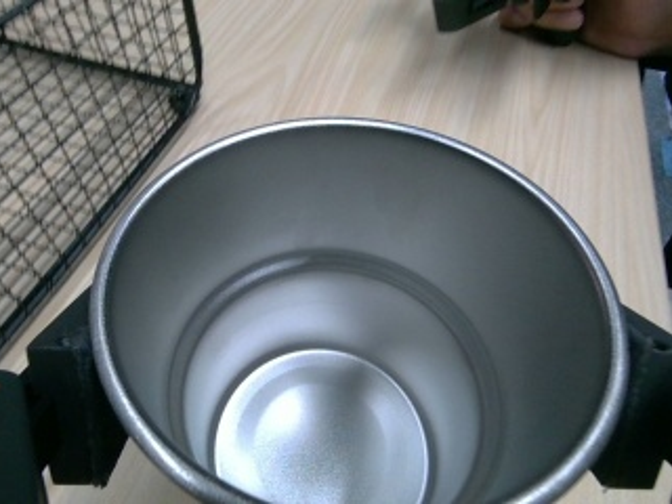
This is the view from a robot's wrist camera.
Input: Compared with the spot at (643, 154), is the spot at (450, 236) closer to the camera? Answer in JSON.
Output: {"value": true}
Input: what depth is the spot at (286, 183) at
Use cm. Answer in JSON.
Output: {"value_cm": 8.9}
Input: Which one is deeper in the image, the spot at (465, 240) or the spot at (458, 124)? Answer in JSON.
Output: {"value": "spot at (458, 124)"}
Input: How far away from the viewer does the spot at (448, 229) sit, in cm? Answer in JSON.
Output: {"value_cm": 9.1}
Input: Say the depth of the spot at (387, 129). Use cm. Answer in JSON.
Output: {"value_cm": 8.6}
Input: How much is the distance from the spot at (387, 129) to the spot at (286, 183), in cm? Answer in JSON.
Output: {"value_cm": 2.2}
